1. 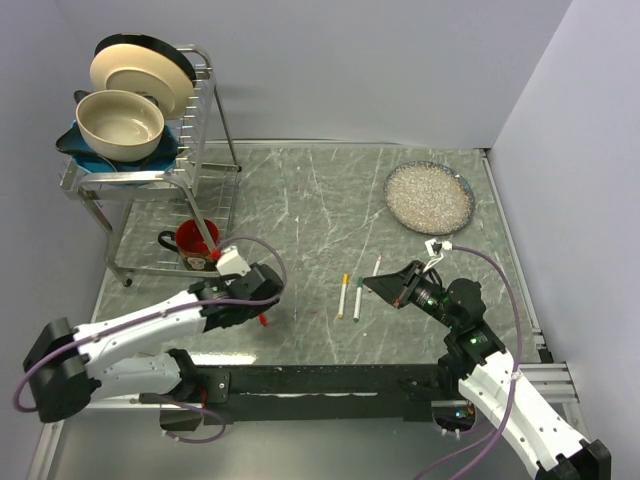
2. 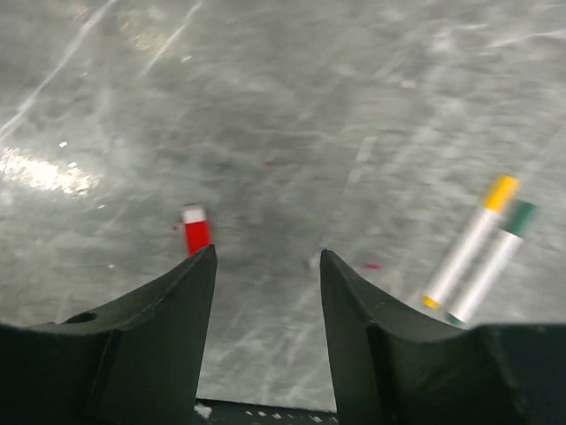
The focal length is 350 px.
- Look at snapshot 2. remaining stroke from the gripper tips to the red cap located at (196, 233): 36 mm
